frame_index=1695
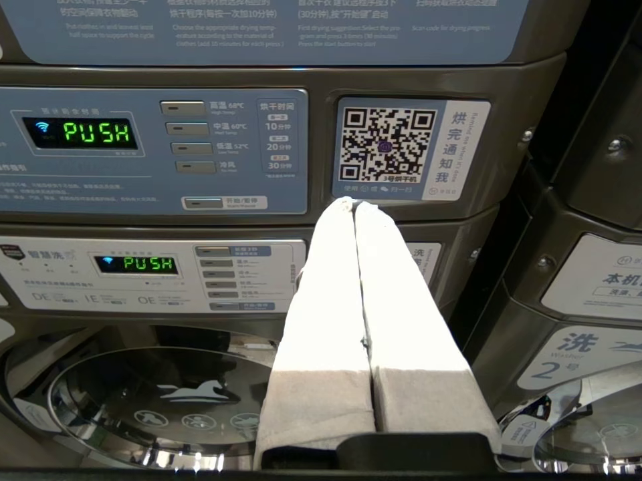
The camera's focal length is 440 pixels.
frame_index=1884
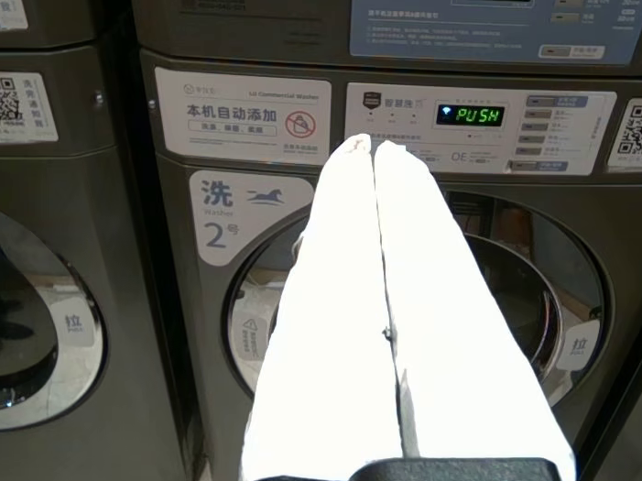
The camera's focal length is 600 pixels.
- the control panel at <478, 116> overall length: 28.0 centimetres
